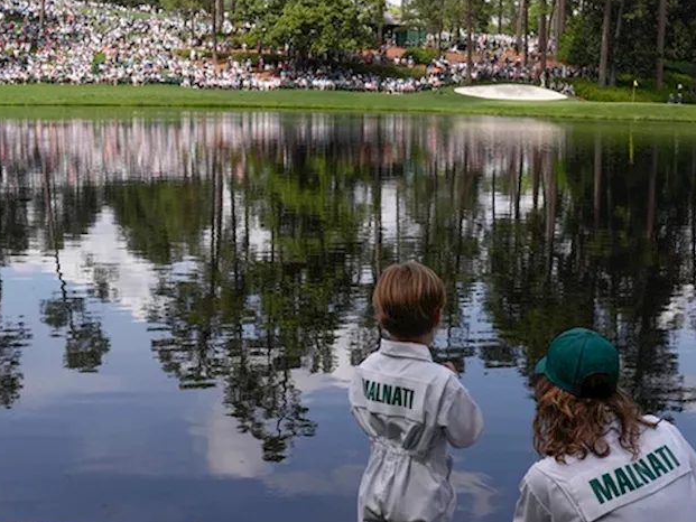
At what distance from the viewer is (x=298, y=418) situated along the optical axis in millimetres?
8671

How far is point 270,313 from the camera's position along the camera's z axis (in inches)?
477

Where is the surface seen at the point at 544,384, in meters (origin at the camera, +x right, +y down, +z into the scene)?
(0.68, 0.43, 3.88)

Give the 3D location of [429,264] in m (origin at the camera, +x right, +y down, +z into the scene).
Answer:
(1.06, 0.05, 14.55)

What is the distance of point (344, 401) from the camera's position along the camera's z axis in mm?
9140

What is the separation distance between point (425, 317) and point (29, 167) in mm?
24300

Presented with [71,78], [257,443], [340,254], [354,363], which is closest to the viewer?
[257,443]

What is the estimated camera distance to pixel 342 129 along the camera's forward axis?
44.4 m

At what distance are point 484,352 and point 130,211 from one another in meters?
10.9

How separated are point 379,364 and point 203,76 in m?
65.5

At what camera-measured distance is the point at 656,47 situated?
2987 inches

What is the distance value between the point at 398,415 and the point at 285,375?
5.63m

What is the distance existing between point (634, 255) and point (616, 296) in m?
2.97

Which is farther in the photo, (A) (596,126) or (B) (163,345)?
(A) (596,126)

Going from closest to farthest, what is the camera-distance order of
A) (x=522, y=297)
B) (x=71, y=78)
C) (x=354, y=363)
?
(x=354, y=363)
(x=522, y=297)
(x=71, y=78)

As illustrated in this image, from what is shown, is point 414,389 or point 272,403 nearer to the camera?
point 414,389

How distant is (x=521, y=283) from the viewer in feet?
45.5

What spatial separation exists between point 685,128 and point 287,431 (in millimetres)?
45089

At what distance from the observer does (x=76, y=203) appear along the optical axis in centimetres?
2120

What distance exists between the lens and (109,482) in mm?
7347

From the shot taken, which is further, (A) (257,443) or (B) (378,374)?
(A) (257,443)

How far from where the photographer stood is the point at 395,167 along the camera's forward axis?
93.3 ft

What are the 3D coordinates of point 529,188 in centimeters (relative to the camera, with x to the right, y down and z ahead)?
(384, -152, 2385)
